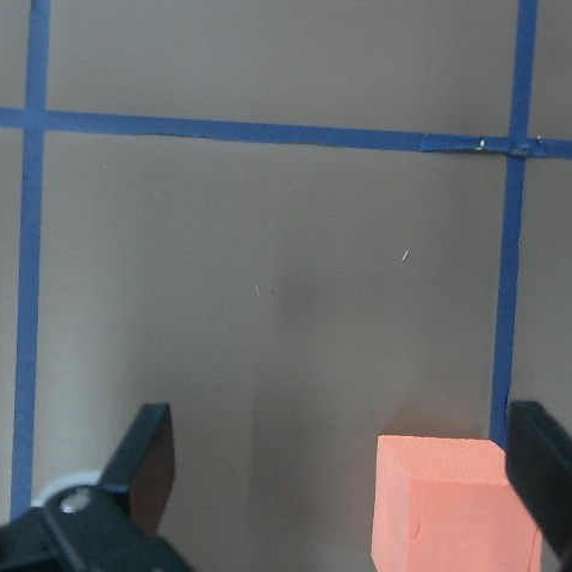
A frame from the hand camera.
Relative to the gripper, is the orange block on the left? Reply YES or NO.
NO
